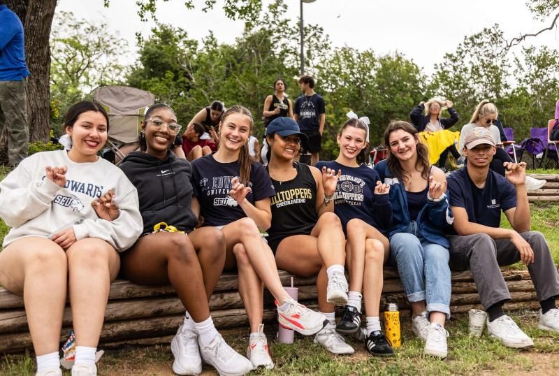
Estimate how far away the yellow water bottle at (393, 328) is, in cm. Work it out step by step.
Edges: (391, 302), (394, 348)
Actual span ≈ 31.8 cm
Span in the image = sqrt((394 - 391)^2 + (348 - 302)^2) = 46 px
Focal length ≈ 520 px
Depth = focal length * actual span / span in the image = 520 * 31.8 / 46 = 359.5 cm
